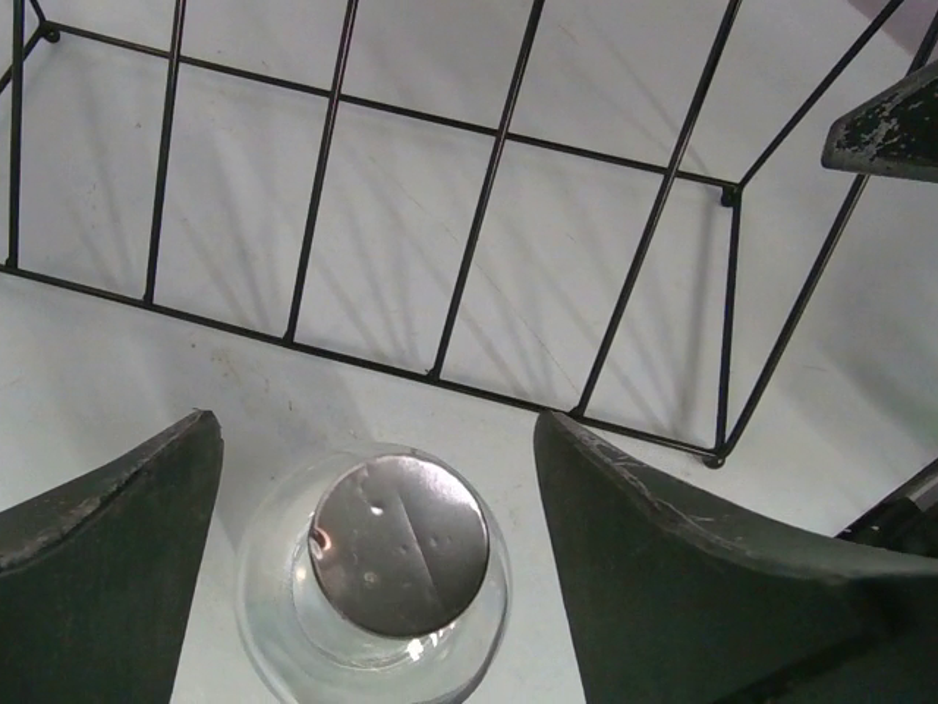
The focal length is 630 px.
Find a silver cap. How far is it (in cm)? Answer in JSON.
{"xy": [400, 531], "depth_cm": 11.7}
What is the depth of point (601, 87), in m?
0.48
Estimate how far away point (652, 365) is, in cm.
38.7
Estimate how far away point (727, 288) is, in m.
0.41
